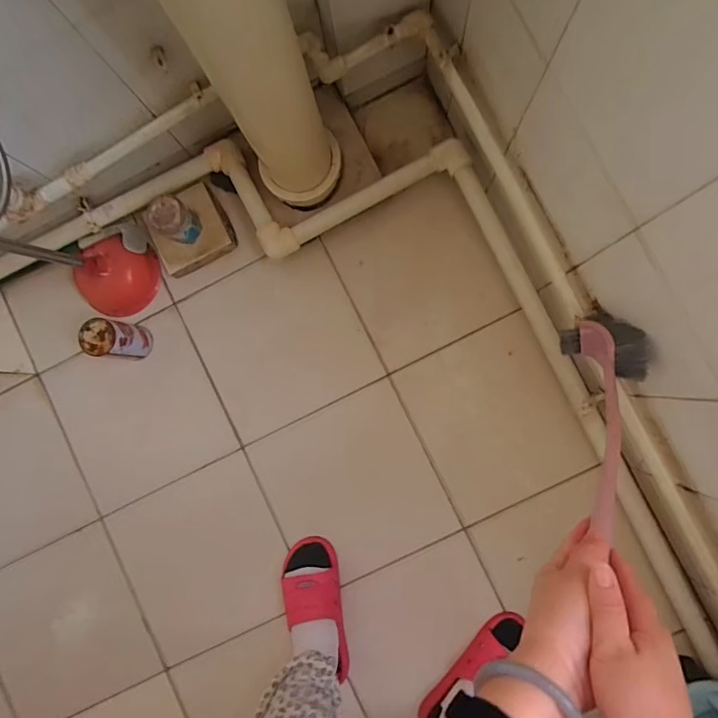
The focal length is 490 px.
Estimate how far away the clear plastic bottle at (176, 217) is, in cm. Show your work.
Opposite edges: (149, 203), (197, 240)
Physical size ≈ 10.6 cm
Apparent size = √((197 − 149)² + (240 − 203)²) = 61 px
Depth = focal length × physical size ÷ apparent size = 490 × 10.6 ÷ 61 = 85.1 cm
